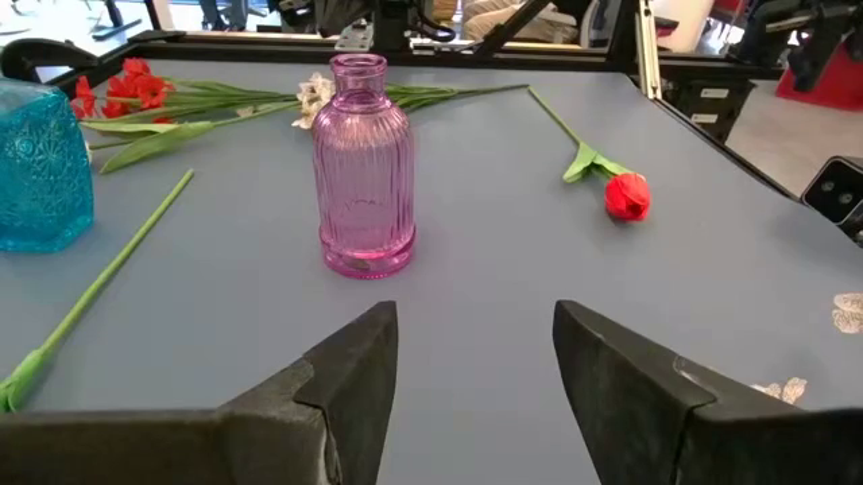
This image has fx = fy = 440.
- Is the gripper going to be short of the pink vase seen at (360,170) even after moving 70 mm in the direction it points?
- yes
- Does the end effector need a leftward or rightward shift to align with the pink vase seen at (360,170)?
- left
